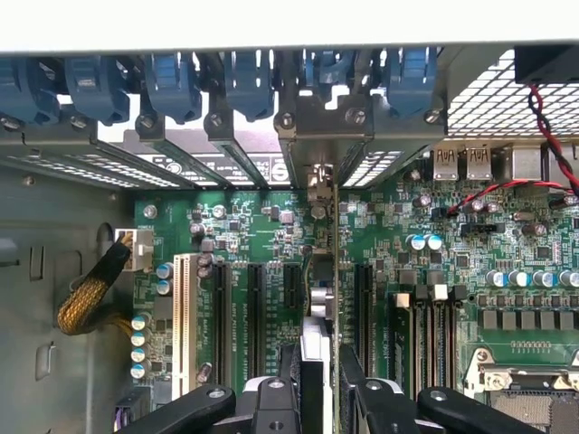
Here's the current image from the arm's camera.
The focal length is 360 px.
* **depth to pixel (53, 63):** 0.095 m
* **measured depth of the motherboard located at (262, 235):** 0.211 m
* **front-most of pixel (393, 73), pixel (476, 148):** pixel (393, 73)
